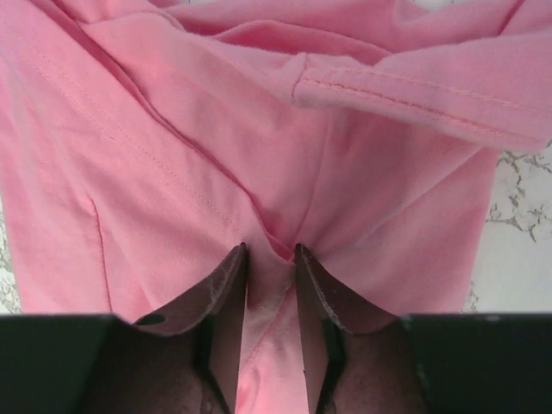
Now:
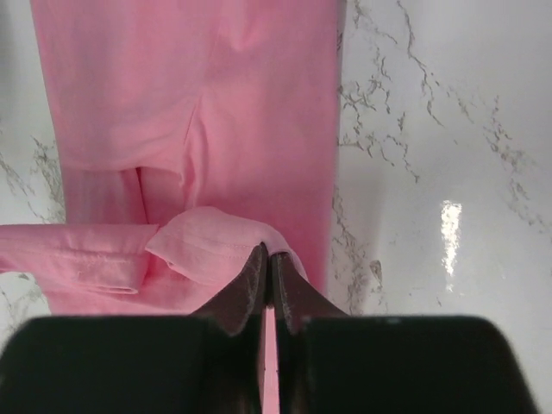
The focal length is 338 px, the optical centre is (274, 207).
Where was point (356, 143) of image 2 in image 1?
[511, 220]
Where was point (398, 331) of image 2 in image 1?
on the gripper
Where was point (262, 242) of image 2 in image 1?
moved
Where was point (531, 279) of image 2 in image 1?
out of view
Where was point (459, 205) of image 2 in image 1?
out of view
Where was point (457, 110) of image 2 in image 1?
out of view
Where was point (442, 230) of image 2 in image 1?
out of view
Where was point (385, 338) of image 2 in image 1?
on the gripper
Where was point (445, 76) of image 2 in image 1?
out of view
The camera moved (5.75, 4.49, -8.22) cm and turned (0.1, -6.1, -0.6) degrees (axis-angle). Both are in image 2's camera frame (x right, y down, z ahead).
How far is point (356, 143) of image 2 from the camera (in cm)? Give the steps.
Match in image 1: (511, 220)
Lens distortion: small
Corrected for the turn = (511, 220) rotated by (-0.1, 6.1, 0.6) degrees = (569, 225)
Parallax in x = 569 - 356 = 213 px
Pixels from centre = 569 - 274 = 295 px
Depth = (focal length * move right - pixels from centre * move ahead) / parallax = (338 * 5.75 - 295 * (-8.22)) / 213 = (1943.5 - (-2424.9)) / 213 = 4368.4 / 213 = 20.5 cm
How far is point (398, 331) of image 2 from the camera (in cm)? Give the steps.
Match in image 1: it moves with the camera, so can't triangulate
Depth: about 3.3 cm
